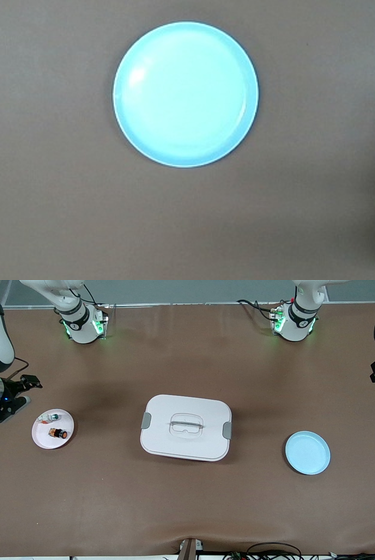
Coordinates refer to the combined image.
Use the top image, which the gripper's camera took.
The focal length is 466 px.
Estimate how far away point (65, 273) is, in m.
0.653
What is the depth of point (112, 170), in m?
0.633
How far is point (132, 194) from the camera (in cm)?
63.5
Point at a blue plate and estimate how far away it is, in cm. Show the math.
Position in the image: (186, 95)
Opposite edges: (113, 94), (258, 94)
Apparent size = 258 - 113 = 145 px
Real size: about 18.7 cm
Depth = focal length * real size / apparent size = 466 * 18.7 / 145 = 60.1 cm
